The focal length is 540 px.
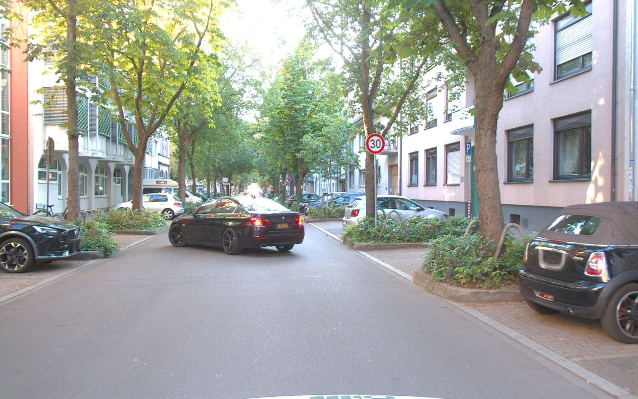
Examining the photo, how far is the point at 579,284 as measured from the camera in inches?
231

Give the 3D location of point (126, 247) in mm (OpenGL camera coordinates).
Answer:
(-5741, -1423, -15548)

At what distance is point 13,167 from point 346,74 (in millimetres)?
15977

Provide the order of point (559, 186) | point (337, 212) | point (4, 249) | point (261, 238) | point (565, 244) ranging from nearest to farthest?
point (565, 244)
point (4, 249)
point (261, 238)
point (559, 186)
point (337, 212)

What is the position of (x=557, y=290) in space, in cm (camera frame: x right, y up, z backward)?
(269, -104, -620)

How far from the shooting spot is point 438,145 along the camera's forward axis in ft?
91.7

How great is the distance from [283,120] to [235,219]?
97.1 ft

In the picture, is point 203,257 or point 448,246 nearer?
point 448,246

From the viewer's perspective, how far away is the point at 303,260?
40.9 feet

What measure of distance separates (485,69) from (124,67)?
14.8m

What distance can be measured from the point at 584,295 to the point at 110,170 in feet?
125

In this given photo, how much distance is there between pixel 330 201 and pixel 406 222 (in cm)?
1603

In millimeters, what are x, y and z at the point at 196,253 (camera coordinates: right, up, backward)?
(-3301, -1415, -13861)

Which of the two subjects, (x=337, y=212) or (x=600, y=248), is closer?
(x=600, y=248)

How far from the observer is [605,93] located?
1467 cm

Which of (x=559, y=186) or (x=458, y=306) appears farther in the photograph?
(x=559, y=186)

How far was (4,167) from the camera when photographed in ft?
76.8

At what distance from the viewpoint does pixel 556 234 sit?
663 centimetres

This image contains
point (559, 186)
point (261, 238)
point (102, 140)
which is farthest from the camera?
point (102, 140)

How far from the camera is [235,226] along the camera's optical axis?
13.4m

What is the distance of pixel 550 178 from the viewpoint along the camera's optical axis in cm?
1740

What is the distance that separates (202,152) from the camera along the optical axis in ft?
151

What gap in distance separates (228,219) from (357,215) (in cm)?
601
